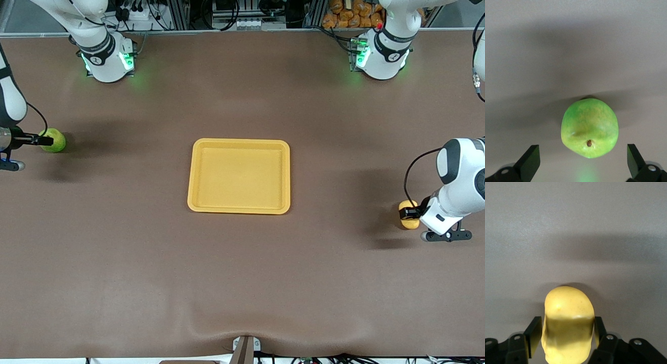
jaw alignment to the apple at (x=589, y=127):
0.007 m to the right, 0.015 m up.
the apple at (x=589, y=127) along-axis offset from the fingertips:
0.018 m.
